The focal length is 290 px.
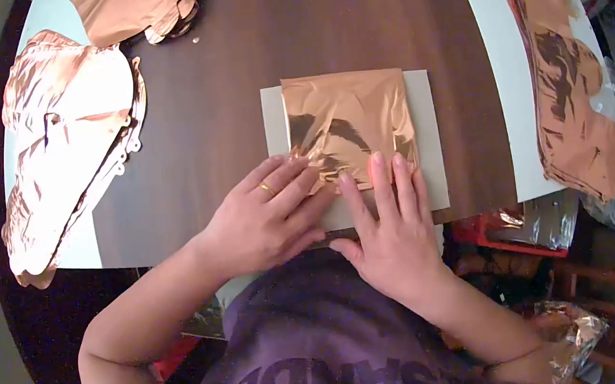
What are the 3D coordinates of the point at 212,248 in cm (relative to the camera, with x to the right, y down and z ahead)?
(-8.6, 5.1, 25.1)

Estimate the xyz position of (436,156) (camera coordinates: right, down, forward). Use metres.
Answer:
(0.144, -0.039, 0.304)

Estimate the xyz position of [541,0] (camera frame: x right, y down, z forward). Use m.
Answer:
(0.381, -0.315, 0.286)

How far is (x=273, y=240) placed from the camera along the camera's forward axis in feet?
0.850

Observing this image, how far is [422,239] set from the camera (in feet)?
0.865

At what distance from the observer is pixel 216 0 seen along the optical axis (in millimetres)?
310

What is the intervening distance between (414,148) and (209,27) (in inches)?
11.46

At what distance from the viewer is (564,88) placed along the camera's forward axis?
294 mm

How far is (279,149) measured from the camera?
305 millimetres

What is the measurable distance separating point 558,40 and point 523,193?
0.276 metres

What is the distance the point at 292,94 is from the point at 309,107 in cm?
2.3

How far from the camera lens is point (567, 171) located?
0.979ft

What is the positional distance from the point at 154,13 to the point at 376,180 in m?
0.353

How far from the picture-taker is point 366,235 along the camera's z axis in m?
0.282

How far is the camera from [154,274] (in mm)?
249

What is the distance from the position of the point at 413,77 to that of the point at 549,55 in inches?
10.37

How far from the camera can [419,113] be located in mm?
299
